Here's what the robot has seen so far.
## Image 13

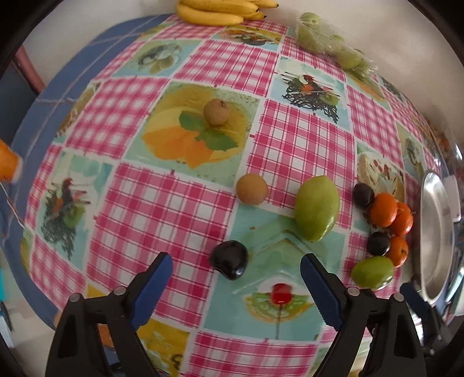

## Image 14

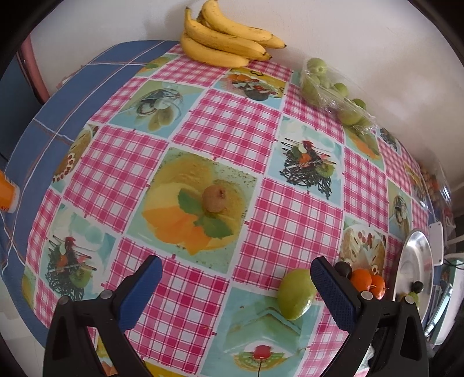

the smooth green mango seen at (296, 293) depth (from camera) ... 139 mm
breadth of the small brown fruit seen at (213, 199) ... 23 mm
